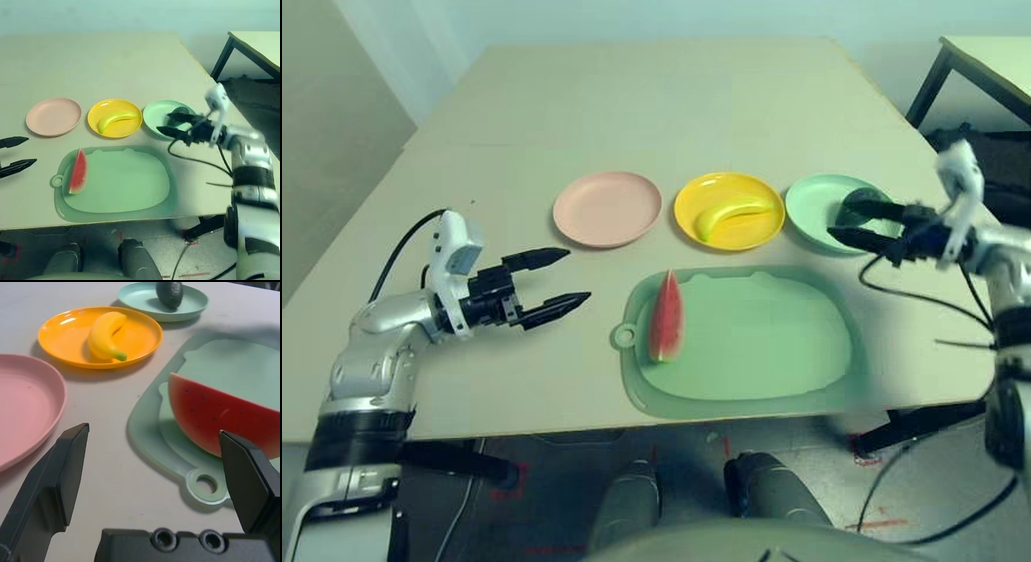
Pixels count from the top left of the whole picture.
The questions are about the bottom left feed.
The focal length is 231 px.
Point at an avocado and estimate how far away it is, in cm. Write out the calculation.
Position in the image: (170, 293)
Edges: (157, 296), (182, 296)
Size in the image = 182 - 157 = 25 px
Real size: about 5.5 cm
Distance = focal length * real size / size in the image = 231 * 5.5 / 25 = 50.8 cm
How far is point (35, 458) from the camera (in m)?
0.228
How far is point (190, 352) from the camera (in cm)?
38.0
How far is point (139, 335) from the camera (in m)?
0.407
